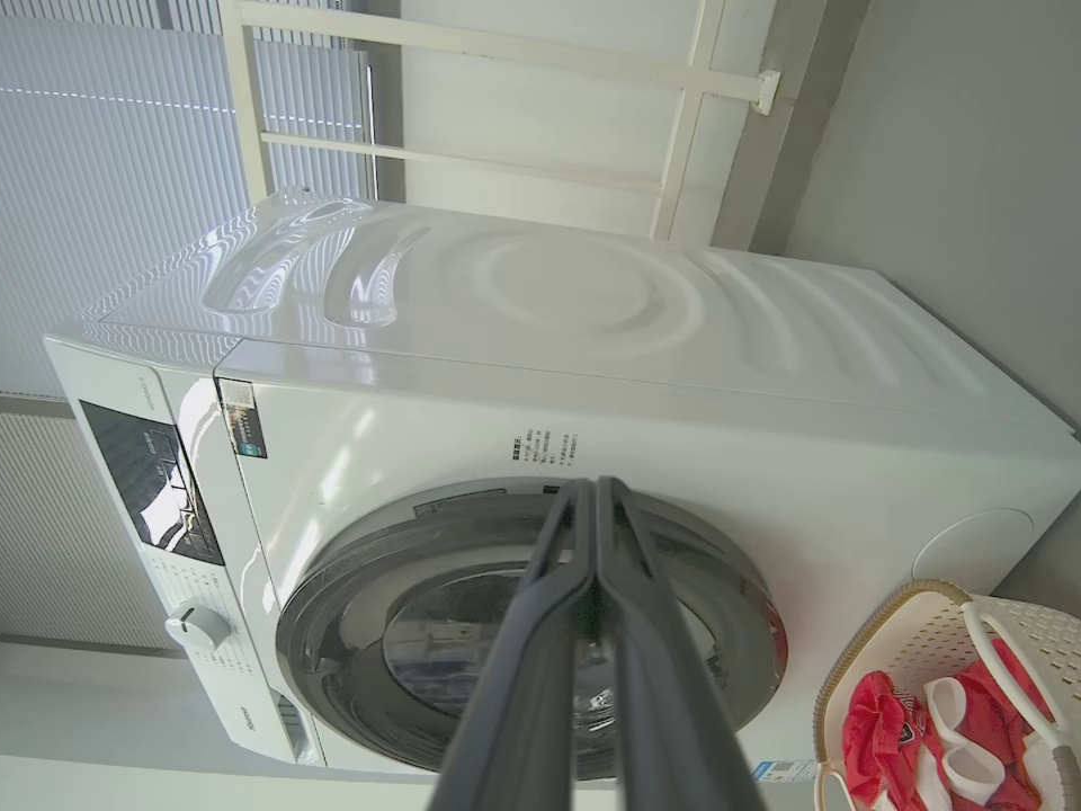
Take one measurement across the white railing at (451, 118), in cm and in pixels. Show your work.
True size ≈ 92.1 cm
Opposite edges: (238, 118), (697, 118)
Apparent size = 697 - 238 = 459 px
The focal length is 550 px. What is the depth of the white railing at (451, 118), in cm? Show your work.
Depth = focal length × true size / apparent size = 550 × 92.1 / 459 = 110.4 cm
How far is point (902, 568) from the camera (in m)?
0.515
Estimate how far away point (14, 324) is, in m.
1.491
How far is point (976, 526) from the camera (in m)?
0.487
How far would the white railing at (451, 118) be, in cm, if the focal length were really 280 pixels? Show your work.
Depth = focal length × true size / apparent size = 280 × 92.1 / 459 = 56.2 cm
